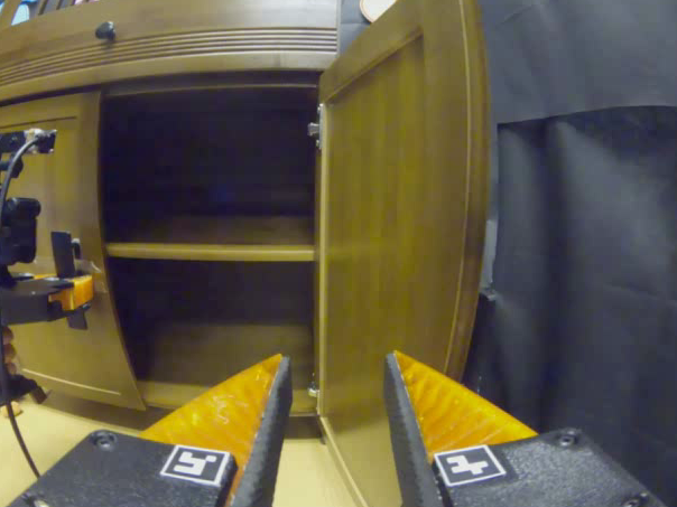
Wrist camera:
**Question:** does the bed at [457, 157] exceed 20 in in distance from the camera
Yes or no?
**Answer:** not in this picture

**Question:** Find the shoe cabinet. Give the pixel, then the depth in inches.
**Answer:** [155, 43], 12 in

